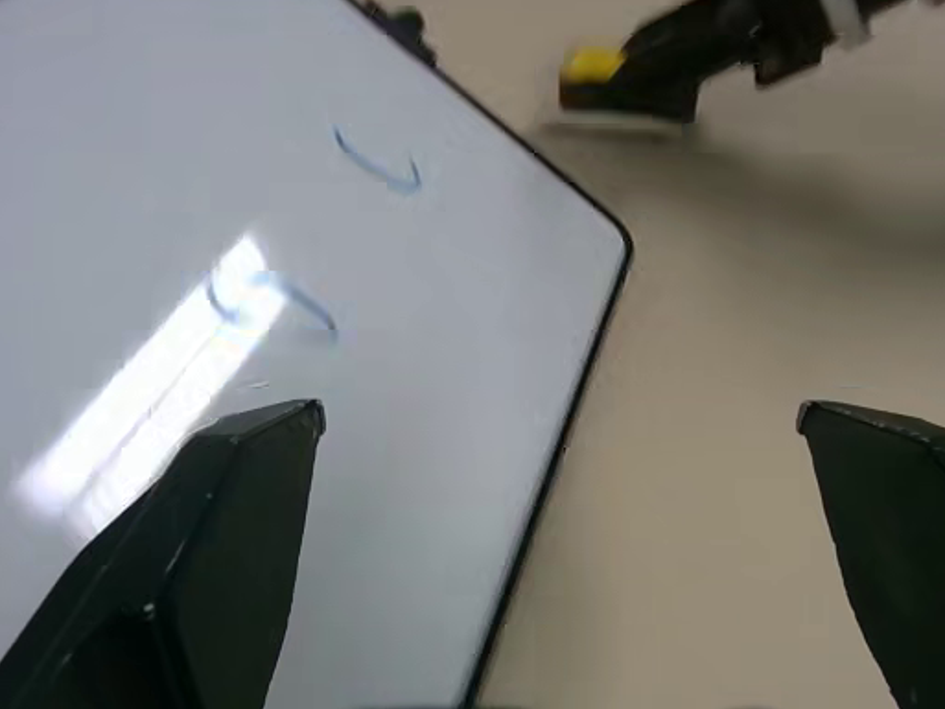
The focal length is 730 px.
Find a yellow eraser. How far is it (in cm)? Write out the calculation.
Pixel: (592, 63)
Opposite edges: (564, 65), (619, 65)
Size in the image = 619 − 564 = 55 px
Physical size ≈ 2.8 cm
Distance = focal length × physical size / size in the image = 730 × 2.8 / 55 = 37.2 cm
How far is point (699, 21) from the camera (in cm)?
31.0
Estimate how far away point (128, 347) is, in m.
0.162
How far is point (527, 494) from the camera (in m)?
0.202
